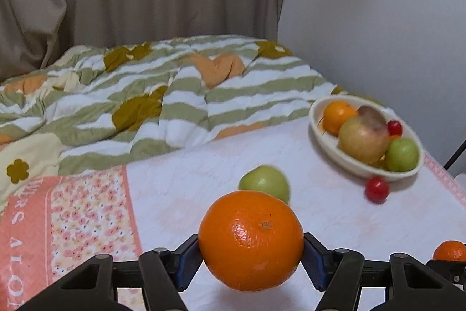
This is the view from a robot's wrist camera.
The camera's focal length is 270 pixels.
The green fruit at (265, 179) doesn't move. Which direction in the frame, up or down, does the big orange at (251, 237) have to travel to reach it?
up
Is the big orange at (251, 237) too wide to fit between gripper fingers opened all the way to 0.86 inches? True or false?
true
i need to know: does the green fruit at (265, 179) go farther from the camera or closer to the camera when it's moved to the big orange at (251, 237)?
closer
